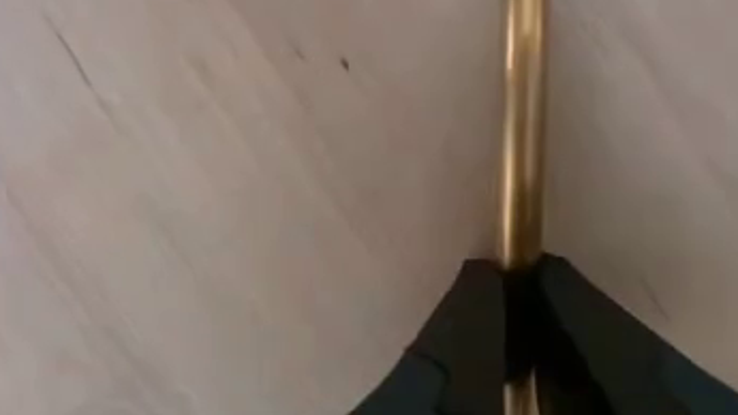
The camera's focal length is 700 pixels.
<question>What depth does the camera see the spot at column 685, row 105 at, in cm? Number only.</question>
<answer>9.3</answer>
<question>What distance separates the spot at column 619, row 289 from the camera, in cm? Number only.</question>
<answer>10.0</answer>
<question>Identify whichever of the spot at column 717, row 388 and the spot at column 298, row 347 lies farther from the camera.</question>
<answer>spot at column 298, row 347</answer>
<question>please estimate depth for the spot at column 629, row 200
Report lengths in cm. Number only.</question>
<answer>9.7</answer>
<question>Tell me if the spot at column 610, row 16 is nearer to the camera than 23 centimetres.</question>
<answer>yes</answer>
